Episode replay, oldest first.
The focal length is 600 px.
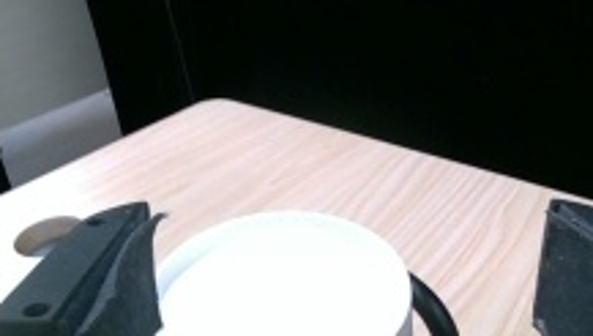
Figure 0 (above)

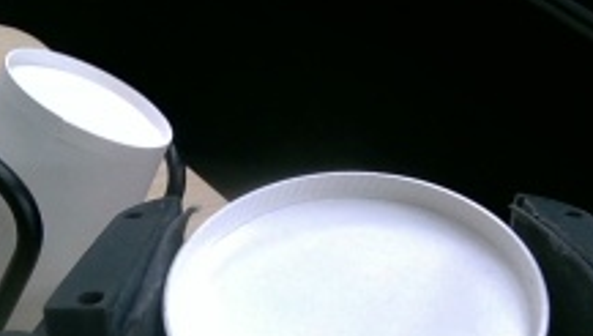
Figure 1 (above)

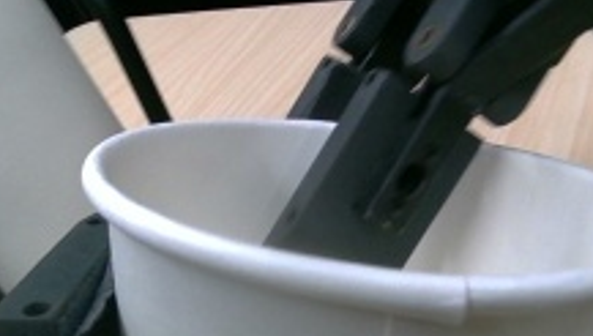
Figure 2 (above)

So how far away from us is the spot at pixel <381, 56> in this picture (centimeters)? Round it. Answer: 13
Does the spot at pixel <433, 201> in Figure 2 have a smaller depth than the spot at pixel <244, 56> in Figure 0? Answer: Yes
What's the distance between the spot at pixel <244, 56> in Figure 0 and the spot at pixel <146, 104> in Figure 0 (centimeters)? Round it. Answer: 29
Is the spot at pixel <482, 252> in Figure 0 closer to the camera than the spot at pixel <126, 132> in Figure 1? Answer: No
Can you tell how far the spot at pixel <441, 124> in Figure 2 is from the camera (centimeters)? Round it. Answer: 10
